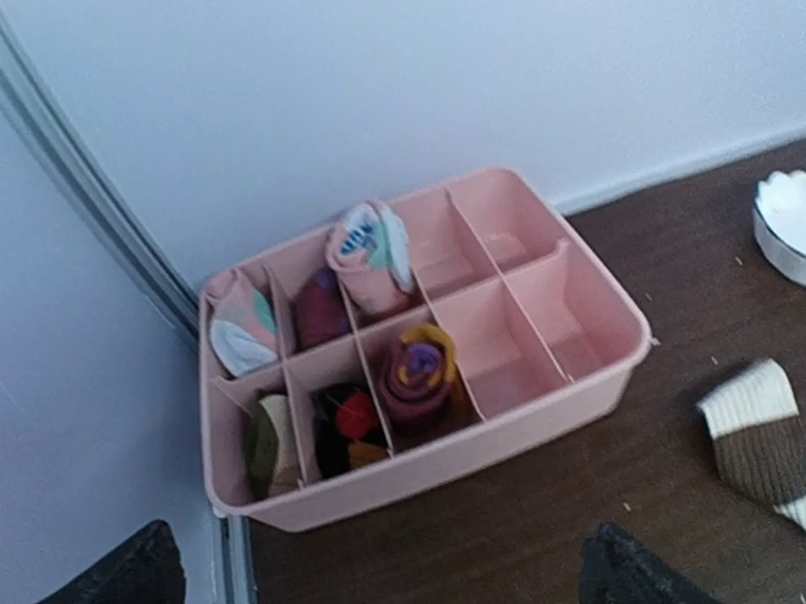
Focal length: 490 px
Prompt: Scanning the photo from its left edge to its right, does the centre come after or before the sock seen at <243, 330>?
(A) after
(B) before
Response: A

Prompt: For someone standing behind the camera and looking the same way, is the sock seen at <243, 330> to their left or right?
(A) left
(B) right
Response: A

